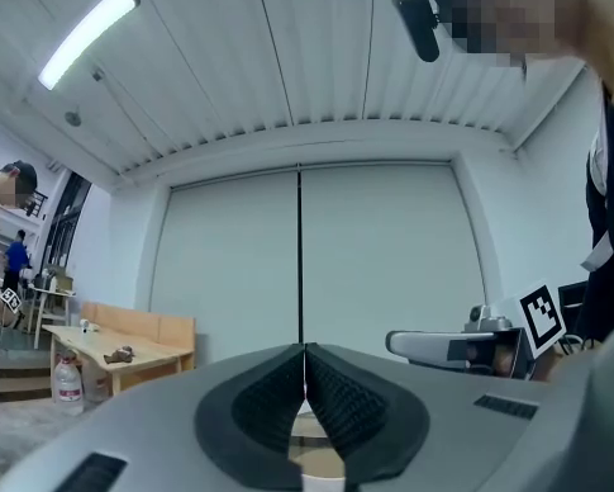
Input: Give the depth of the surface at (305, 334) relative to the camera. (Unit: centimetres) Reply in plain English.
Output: From the viewpoint of this photo, the surface at (305, 334) is 151.1 centimetres away.
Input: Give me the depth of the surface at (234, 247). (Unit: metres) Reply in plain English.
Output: In this image, the depth of the surface at (234, 247) is roughly 1.836 metres.
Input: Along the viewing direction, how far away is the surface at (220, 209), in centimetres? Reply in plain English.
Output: Measured from the camera, the surface at (220, 209) is 200.1 centimetres away.
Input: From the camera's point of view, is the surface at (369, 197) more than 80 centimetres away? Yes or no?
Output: Yes.
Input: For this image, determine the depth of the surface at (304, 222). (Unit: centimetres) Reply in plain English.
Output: The camera is separated from the surface at (304, 222) by 182.5 centimetres.
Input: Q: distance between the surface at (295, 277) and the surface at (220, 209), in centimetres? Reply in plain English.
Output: As the crow flies, the surface at (295, 277) to the surface at (220, 209) is 114.1 centimetres.
